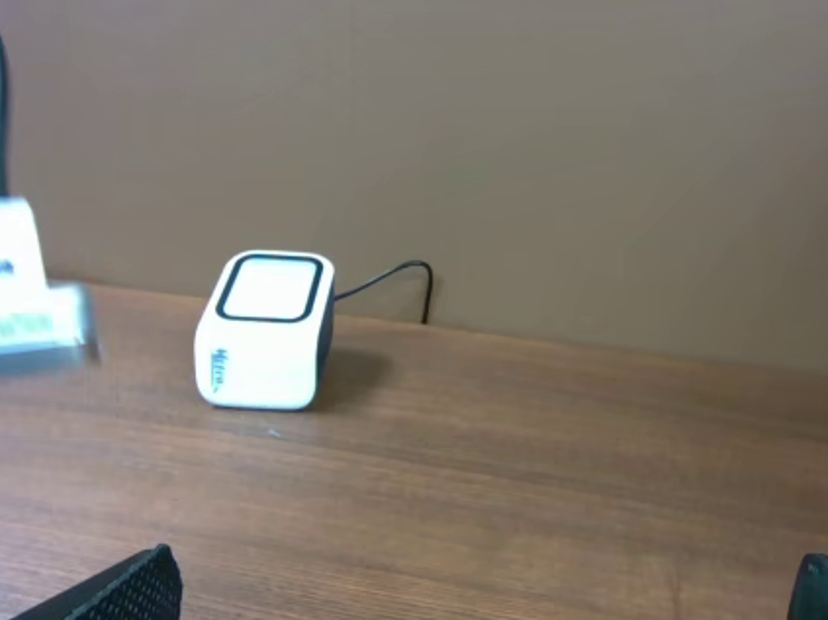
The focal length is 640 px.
Q: how much do we shift the wrist sideways to center the fingers on the white barcode scanner near (x=267, y=321)
A: left 0.165 m
B: right 0.165 m
A: A
Q: How much more must the gripper move forward for its fingers to be level with the white barcode scanner near (x=267, y=321)?
A: 0.215 m
B: 0.366 m
A: B
